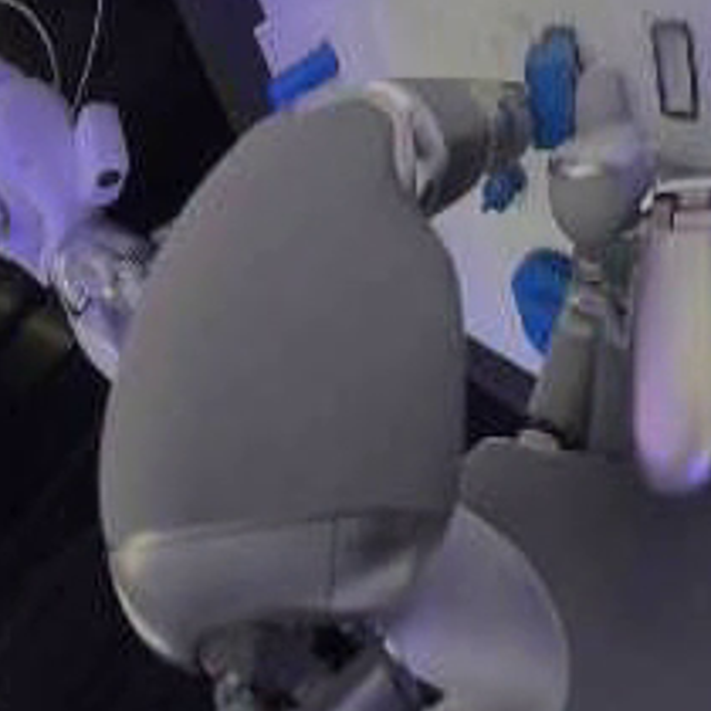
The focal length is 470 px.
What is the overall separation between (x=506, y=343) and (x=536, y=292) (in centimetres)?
10.6

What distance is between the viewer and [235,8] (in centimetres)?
33.8

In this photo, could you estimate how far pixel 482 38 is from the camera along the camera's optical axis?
13.9 cm

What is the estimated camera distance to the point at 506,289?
0.253m

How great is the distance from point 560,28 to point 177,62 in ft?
1.763

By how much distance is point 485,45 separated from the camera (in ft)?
0.457

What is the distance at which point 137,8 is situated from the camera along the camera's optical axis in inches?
18.54

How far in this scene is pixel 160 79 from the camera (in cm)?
51.5

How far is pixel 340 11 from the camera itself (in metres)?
0.206

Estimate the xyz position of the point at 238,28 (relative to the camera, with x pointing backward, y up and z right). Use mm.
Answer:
(-357, 213, -113)

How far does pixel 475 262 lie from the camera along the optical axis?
26.4cm

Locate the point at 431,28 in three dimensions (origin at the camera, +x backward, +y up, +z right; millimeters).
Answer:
(-159, 101, 26)

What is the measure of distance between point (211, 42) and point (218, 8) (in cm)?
8.1

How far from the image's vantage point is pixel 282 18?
0.865 ft

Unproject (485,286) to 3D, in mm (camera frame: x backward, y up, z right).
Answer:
(-273, 33, 78)
